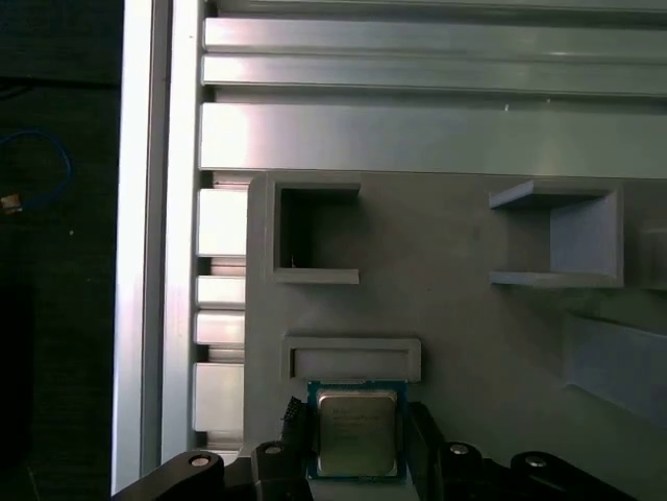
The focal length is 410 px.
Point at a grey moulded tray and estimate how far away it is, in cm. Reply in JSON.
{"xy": [573, 214], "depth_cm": 16.5}
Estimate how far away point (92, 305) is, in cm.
103.1
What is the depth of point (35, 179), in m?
1.038
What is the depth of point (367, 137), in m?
0.189
